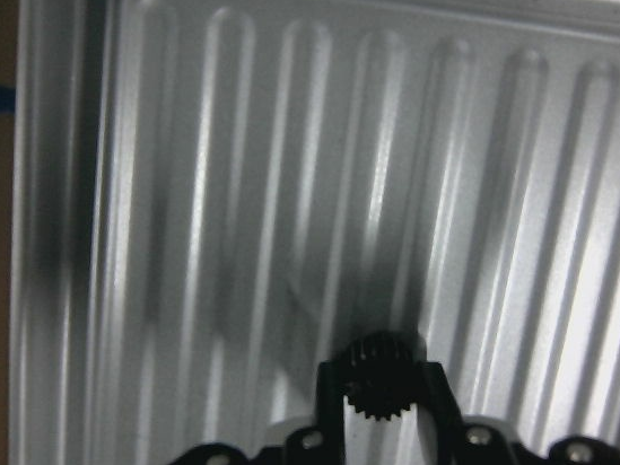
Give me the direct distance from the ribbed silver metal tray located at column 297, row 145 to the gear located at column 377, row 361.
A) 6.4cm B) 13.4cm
A) 6.4cm
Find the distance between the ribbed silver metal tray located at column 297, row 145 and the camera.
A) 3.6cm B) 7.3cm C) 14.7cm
C) 14.7cm
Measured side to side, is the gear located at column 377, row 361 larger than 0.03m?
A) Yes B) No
B) No
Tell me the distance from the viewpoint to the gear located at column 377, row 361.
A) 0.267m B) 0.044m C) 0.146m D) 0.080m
C) 0.146m
